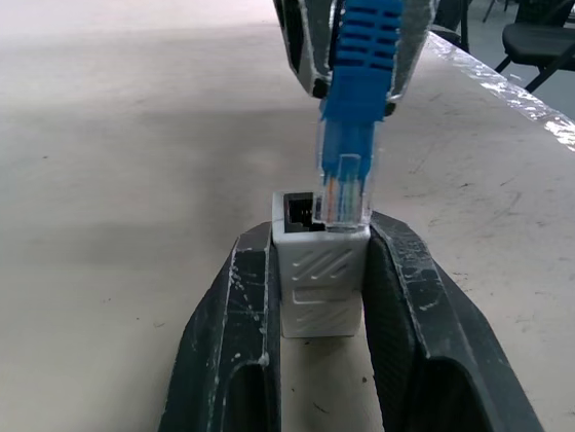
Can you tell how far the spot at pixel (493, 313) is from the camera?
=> Roughly 9.7 cm
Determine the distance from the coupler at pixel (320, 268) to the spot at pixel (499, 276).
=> Roughly 5.3 cm
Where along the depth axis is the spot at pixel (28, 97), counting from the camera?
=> Roughly 18.0 cm
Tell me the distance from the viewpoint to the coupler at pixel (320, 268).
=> Roughly 8.7 cm
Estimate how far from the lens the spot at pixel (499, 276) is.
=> Roughly 10.7 cm
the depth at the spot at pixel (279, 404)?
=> Roughly 7.2 cm
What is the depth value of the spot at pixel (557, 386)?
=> Roughly 8.3 cm
